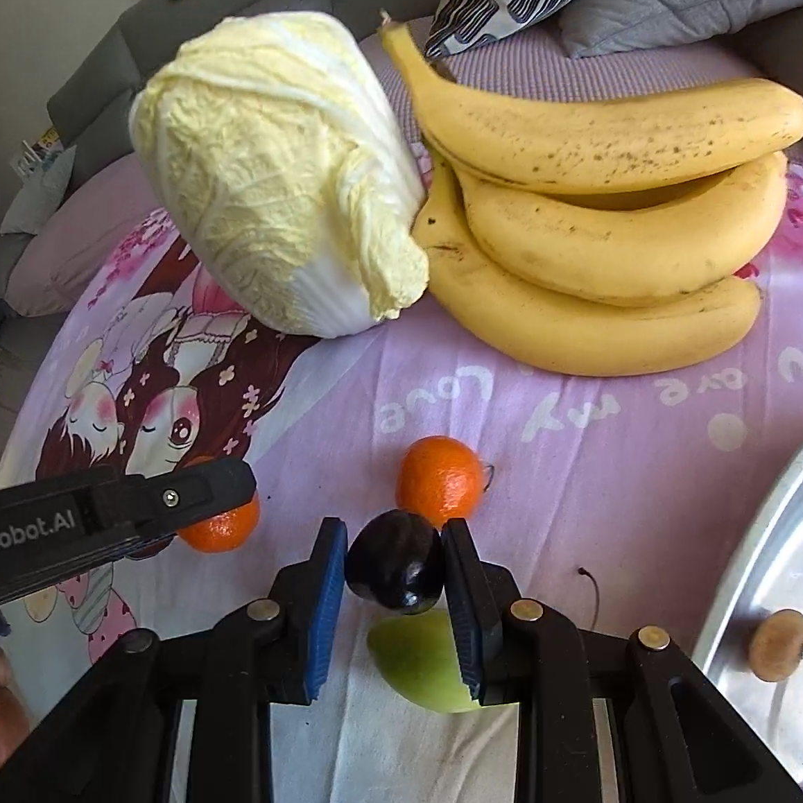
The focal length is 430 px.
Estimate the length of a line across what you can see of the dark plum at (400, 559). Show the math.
Physical size ≈ 2.9 cm
Edges: (379, 605), (421, 516)
Size in the image = sqrt((421 - 379)^2 + (605 - 516)^2) = 98 px
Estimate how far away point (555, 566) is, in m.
0.148
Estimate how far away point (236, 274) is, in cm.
16.5
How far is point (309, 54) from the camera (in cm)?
9.6
